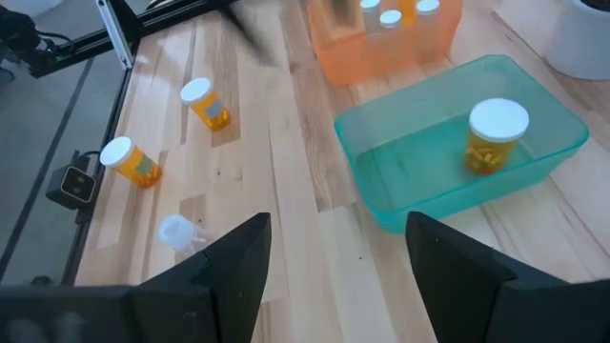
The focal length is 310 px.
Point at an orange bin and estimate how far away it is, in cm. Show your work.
Pixel: (387, 38)
Opposite edges: (312, 42), (452, 42)
Size in pixels = 452 − 312 = 140 px
True size ≈ 18.4 cm
Depth = focal length × true size ÷ size in pixels = 310 × 18.4 ÷ 140 = 40.7 cm
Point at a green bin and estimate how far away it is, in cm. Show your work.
Pixel: (457, 151)
Opposite edges: (439, 74), (489, 200)
Size in pixels = √((489 − 439)² + (200 − 74)²) = 136 px
True size ≈ 13.4 cm
Depth = focal length × true size ÷ size in pixels = 310 × 13.4 ÷ 136 = 30.5 cm
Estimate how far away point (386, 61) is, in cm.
41.0
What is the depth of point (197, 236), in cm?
34.7
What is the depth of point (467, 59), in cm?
40.4
